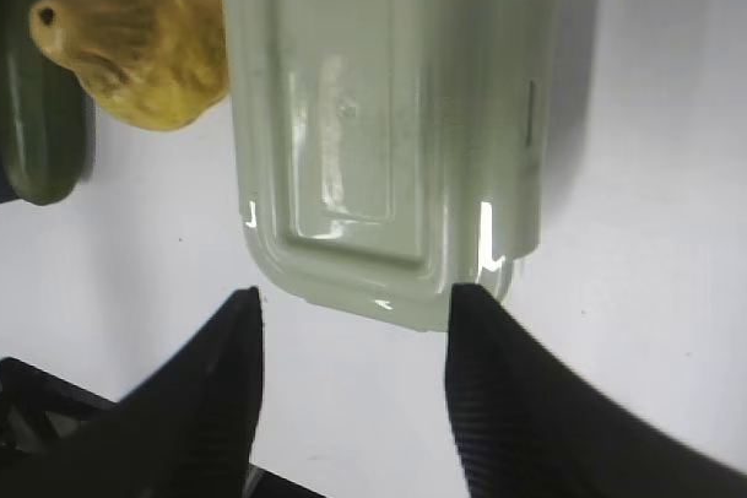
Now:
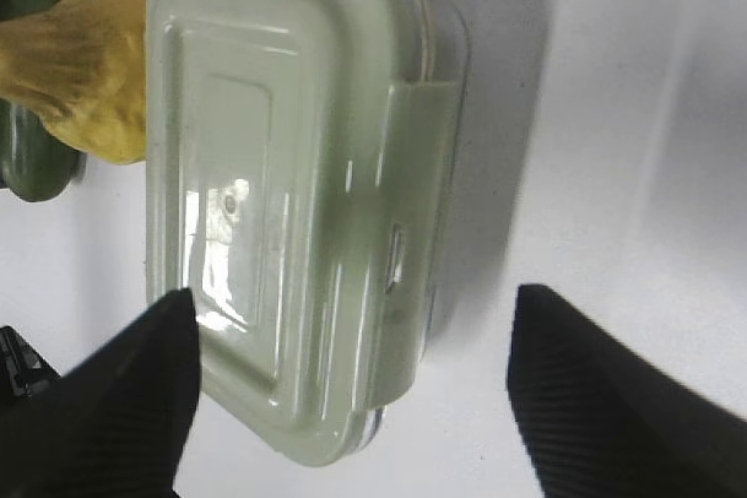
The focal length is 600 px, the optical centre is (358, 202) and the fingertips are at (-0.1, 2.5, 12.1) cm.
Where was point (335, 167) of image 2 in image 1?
[472, 39]
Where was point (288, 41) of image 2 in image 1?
out of view
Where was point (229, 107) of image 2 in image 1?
[342, 15]
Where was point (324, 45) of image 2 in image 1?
out of view
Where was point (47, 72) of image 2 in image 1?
[110, 35]
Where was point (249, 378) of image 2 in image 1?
[388, 266]
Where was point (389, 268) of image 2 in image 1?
[527, 122]
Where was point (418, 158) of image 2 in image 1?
[541, 19]
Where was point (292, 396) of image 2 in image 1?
[440, 268]
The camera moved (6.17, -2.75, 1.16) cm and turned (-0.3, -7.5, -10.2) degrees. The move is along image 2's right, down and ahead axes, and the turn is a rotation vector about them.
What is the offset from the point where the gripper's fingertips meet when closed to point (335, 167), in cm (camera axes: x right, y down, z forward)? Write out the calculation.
Match in image 1: (472, 39)
Lens distortion: small
With the camera's turn undone = (472, 39) rotated by (0.3, 7.5, 10.2) degrees = (585, 60)
Parallax in x = 585 - 335 = 250 px
Pixels from centre = 585 - 358 = 227 px
Depth = (focal length × move right - pixels from centre × move ahead) / parallax = (600 × 6.17 - 227 × 1.16) / 250 = (3702 - 263.32) / 250 = 3438.68 / 250 = 13.8 cm
Right of the camera = (x - centre x) × depth / focal length = (335 - 358) × 13.8 / 600 = -0.5 cm
Down from the camera = (y - centre y) × depth / focal length = (167 - 202) × 13.8 / 600 = -0.8 cm
From the fingertips = (right, down, depth) - fingertips = (-0.5, -0.8, 13.8) - (-0.1, 2.5, 12.1) = (-0.4, -3.3, 1.7) cm
Would the fingertips close on that exact spot? no
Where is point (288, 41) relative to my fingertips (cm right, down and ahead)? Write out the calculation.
Match in image 1: out of view, so can't triangulate
Depth by eye ≈ 14.0 cm
Right of the camera = (x - centre x) × depth / focal length = (288 - 358) × 14.0 / 600 = -1.6 cm
Down from the camera = (y - centre y) × depth / focal length = (41 - 202) × 14.0 / 600 = -3.8 cm
From the fingertips = (right, down, depth) - fingertips = (-1.6, -3.8, 14.0) - (-0.1, 2.5, 12.1) = (-1.5, -6.3, 1.9) cm
Would the fingertips close on that exact spot? no
